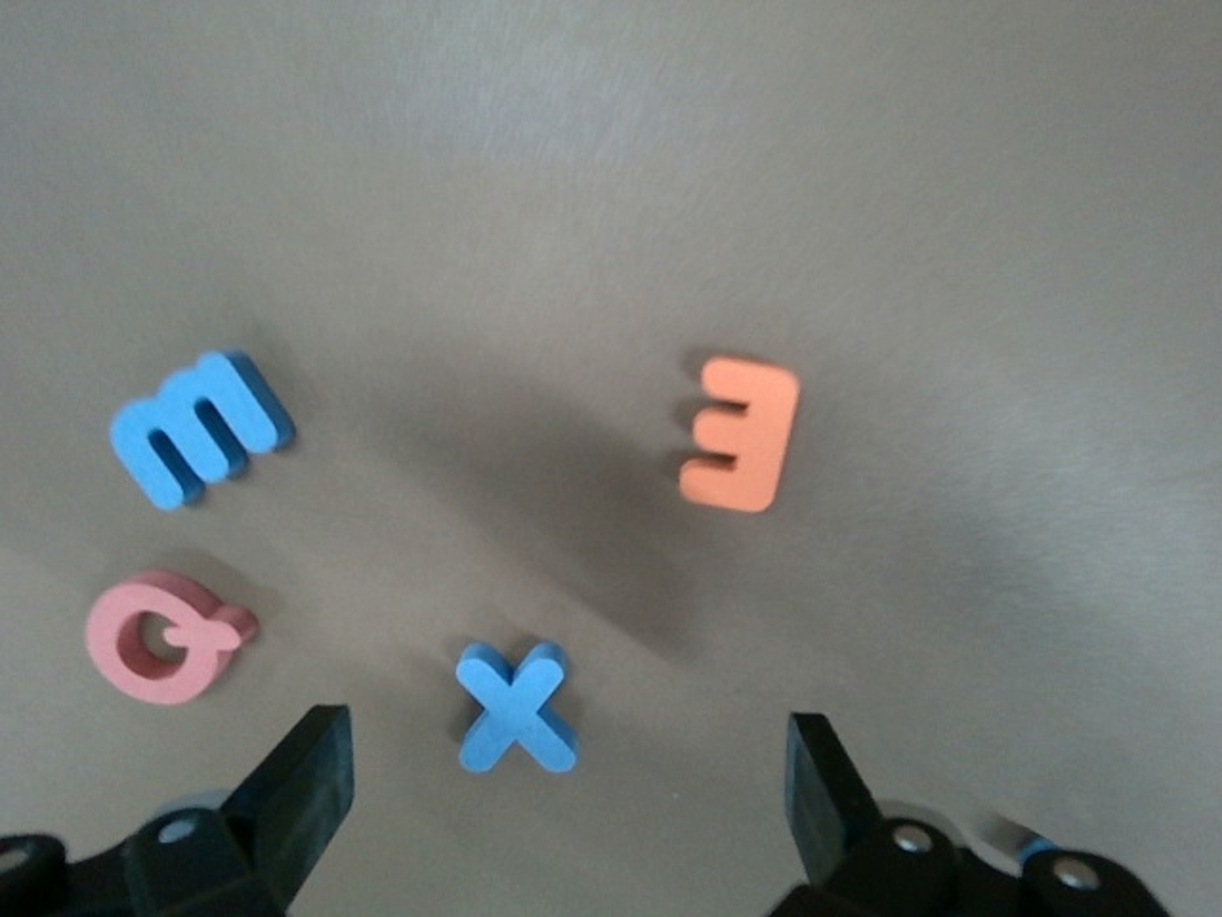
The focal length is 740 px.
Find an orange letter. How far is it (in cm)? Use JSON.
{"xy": [749, 430], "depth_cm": 15.8}
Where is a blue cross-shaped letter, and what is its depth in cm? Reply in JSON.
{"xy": [516, 715], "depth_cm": 17.9}
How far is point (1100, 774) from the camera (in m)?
0.184
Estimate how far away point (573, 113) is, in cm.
15.1
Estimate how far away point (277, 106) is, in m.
0.153
